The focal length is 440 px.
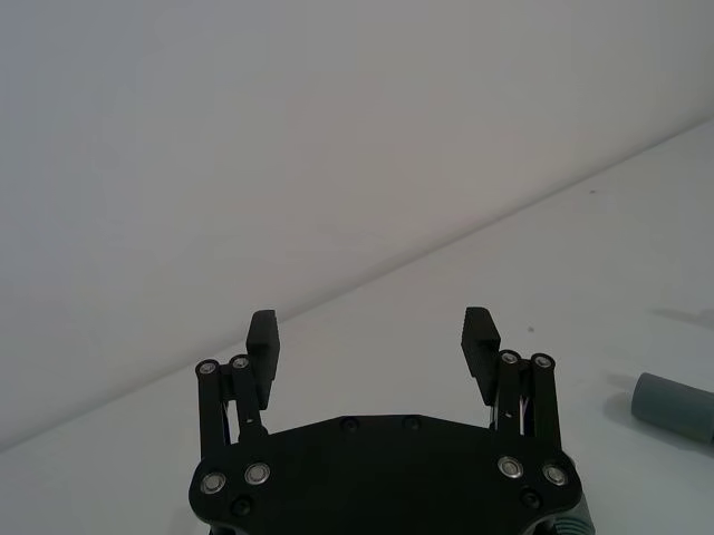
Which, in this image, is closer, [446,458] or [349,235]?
[446,458]

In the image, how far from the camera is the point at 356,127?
0.384 metres

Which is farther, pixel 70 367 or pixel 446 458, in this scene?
pixel 70 367

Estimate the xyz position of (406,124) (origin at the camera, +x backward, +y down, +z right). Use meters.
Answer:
(-0.406, -0.135, 0.047)

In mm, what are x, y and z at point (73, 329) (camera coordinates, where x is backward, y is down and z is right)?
(-324, 45, -211)

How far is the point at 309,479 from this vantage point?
0.085 metres

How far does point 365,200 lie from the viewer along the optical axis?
41.7 centimetres

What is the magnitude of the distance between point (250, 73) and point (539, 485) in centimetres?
32.8

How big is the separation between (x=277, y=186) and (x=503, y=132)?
25.2 centimetres

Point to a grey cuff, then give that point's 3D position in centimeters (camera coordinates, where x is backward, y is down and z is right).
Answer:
[672, 407], at (-22.6, 7.2, 16.5)

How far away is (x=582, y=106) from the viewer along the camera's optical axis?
503mm

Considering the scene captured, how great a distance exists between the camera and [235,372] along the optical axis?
0.416ft

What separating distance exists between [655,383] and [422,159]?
27.5cm

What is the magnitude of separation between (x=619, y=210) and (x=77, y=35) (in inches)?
19.19

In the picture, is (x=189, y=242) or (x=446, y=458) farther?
(x=189, y=242)

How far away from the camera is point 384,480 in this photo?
84 mm

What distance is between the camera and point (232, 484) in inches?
3.30

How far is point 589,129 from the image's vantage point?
523 mm
